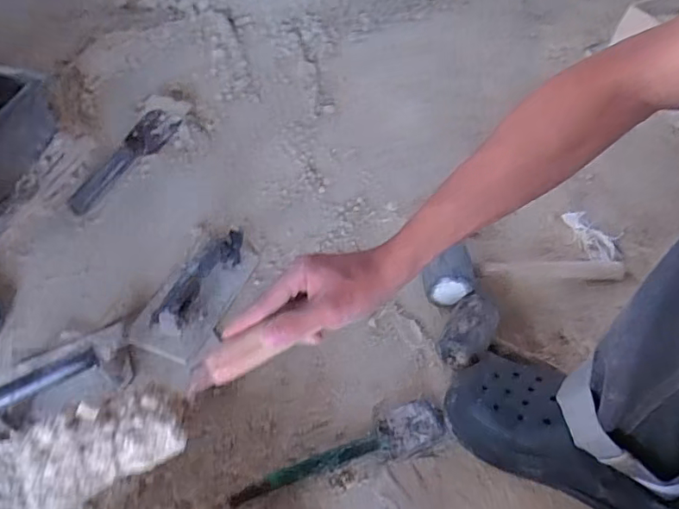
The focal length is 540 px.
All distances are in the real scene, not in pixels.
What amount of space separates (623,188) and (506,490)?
549 millimetres

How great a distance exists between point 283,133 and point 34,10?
0.637 meters

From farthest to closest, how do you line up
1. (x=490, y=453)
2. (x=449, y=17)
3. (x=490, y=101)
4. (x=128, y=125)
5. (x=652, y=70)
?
1. (x=449, y=17)
2. (x=490, y=101)
3. (x=128, y=125)
4. (x=490, y=453)
5. (x=652, y=70)

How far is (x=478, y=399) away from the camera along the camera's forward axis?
1.900ft

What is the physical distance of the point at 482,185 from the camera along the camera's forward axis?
17.30 inches

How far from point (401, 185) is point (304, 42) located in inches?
15.73

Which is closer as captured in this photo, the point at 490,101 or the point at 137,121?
the point at 137,121

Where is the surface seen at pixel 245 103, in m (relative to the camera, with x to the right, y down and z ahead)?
(-0.165, -0.267, 0.966)

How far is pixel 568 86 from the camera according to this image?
0.418 m

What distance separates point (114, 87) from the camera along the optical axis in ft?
3.174

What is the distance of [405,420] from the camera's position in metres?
0.612

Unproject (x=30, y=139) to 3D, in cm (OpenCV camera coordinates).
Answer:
(-44.2, -16.6, 80.1)

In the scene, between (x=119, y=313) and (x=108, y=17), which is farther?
(x=108, y=17)

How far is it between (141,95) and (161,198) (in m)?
0.263

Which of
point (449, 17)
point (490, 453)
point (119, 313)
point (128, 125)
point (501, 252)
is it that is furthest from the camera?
point (449, 17)

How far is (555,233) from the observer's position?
0.822m

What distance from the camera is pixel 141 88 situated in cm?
97.8

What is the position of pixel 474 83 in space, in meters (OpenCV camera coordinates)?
(0.267, -0.339, 1.054)

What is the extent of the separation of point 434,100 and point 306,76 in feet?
0.811

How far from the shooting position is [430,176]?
902 mm

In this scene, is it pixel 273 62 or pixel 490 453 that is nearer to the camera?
pixel 490 453

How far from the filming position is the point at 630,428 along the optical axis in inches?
18.11

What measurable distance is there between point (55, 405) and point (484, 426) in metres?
0.469
